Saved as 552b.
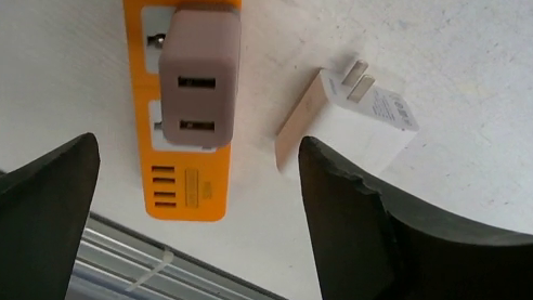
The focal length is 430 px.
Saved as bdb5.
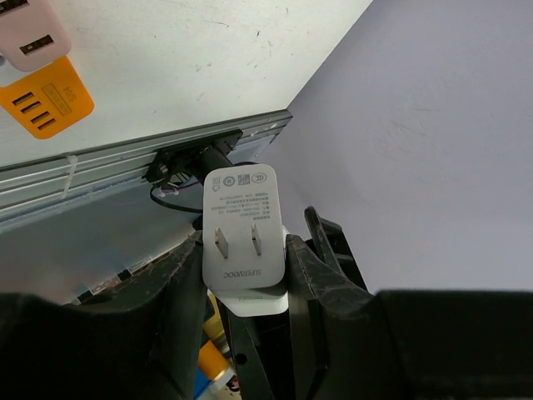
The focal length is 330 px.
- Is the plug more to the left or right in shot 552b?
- Right
